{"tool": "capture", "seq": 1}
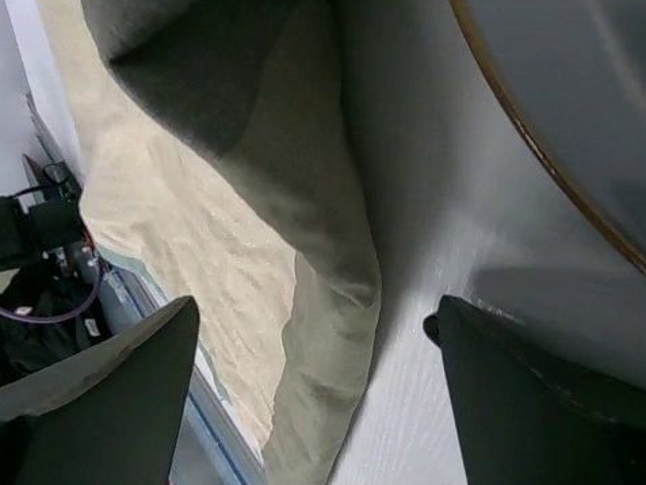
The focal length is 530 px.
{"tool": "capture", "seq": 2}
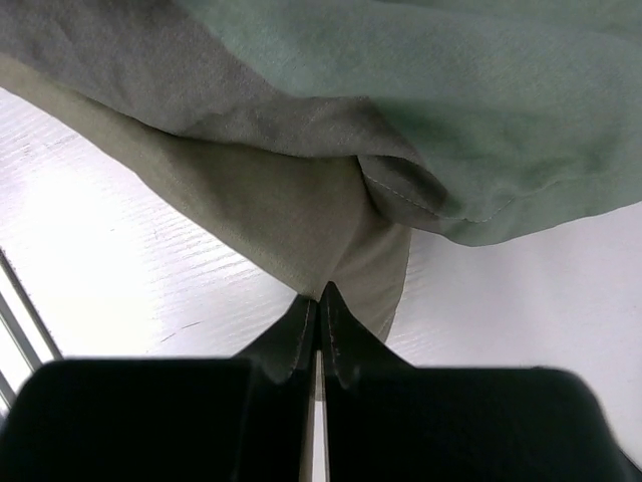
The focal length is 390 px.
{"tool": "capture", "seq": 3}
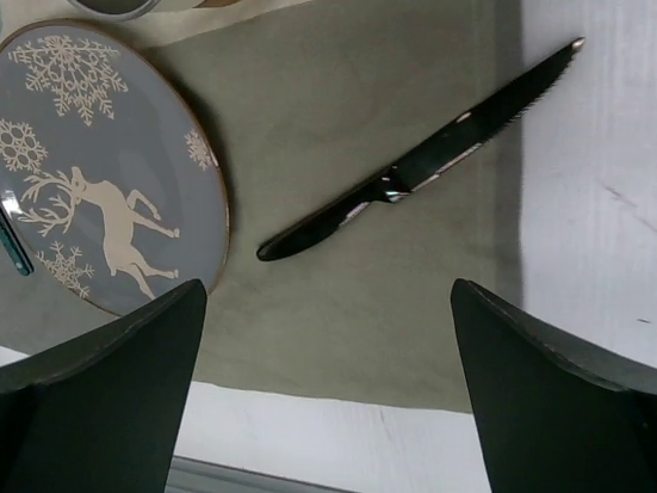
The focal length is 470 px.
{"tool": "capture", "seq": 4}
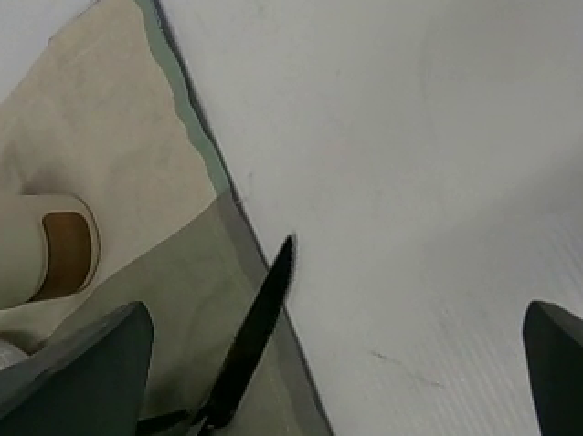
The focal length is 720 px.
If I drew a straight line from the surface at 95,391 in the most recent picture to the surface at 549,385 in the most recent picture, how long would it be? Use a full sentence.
The segment joining the surface at 95,391 in the most recent picture and the surface at 549,385 in the most recent picture has a length of 81 mm.
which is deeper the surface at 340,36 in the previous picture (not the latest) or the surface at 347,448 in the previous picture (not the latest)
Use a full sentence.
From the camera's viewpoint, the farther of the surface at 340,36 in the previous picture (not the latest) and the surface at 347,448 in the previous picture (not the latest) is the surface at 347,448 in the previous picture (not the latest).
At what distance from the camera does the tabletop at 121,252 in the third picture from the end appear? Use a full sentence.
The tabletop at 121,252 in the third picture from the end lies at roughly 227 mm from the camera.
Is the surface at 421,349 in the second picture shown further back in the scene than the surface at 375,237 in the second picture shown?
Yes.
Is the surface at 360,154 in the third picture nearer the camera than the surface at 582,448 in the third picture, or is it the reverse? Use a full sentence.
Between the surface at 582,448 in the third picture and the surface at 360,154 in the third picture, the nearer to the camera turns out to be the surface at 582,448 in the third picture.
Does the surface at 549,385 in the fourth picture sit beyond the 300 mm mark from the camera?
No.
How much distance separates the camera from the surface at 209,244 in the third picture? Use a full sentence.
The estimated depth of the surface at 209,244 in the third picture from the camera is 310 mm.
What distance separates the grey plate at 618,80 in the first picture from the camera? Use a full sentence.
Looking through the camera, the grey plate at 618,80 in the first picture is about 85 mm away.
